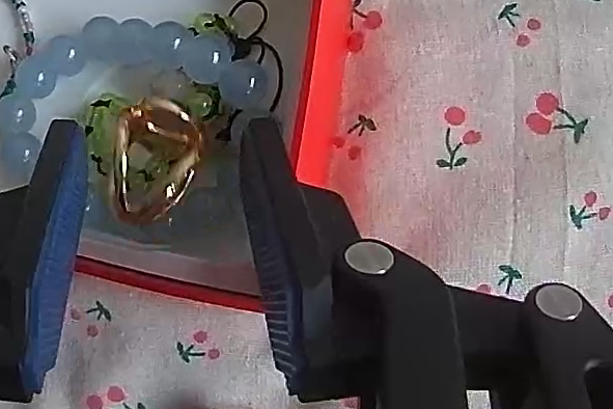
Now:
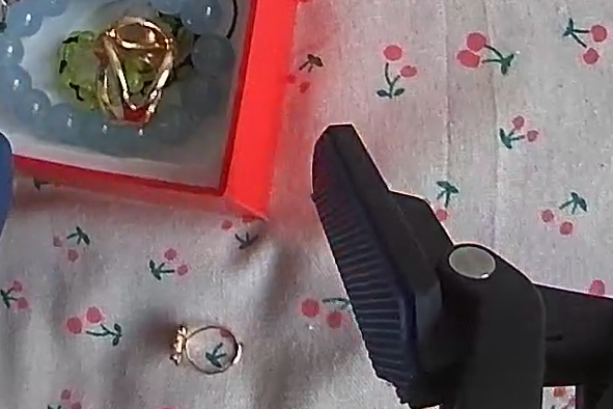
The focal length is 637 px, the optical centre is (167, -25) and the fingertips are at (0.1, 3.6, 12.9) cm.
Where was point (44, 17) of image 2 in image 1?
[58, 76]
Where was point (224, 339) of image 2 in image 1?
out of view
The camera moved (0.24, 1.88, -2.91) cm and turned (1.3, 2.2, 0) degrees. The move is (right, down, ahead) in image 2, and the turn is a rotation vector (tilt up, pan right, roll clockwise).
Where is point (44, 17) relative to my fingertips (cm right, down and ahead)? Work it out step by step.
In image 1: (58, 76)
Lens distortion: small
Corrected for the turn = (58, 76) rotated by (-1.3, -2.2, 0) degrees = (32, 92)
Disparity in y = 92 - 17 = 75 px
Pixels from centre = 92 - (-25) = 117 px
Depth = (focal length · move down - pixels from centre · move ahead) / disparity = (637 · 1.88 - 117 · (-2.91)) / 75 = (1197.56 - (-340.47)) / 75 = 1538.03 / 75 = 20.5 cm
Right of the camera = (x - centre x) · depth / focal length = (44 - 167) · 20.5 / 637 = -4.0 cm
Down from the camera = (y - centre y) · depth / focal length = (17 - (-25)) · 20.5 / 637 = 1.4 cm
From the fingertips = (right, down, depth) - fingertips = (-4.0, 1.4, 20.5) - (0.1, 3.6, 12.9) = (-4.1, -2.2, 7.6) cm
Between the fingers? no
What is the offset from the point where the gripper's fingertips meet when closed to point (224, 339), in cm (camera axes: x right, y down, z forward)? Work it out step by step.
In image 1: out of view, so can't triangulate
Depth ≈ 17.2 cm
Right of the camera ≈ 1.8 cm
Down from the camera ≈ 11.2 cm
From the fingertips = (right, down, depth) - fingertips = (1.8, 11.2, 17.2) - (0.1, 3.6, 12.9) = (1.7, 7.6, 4.3) cm
Between the fingers? no
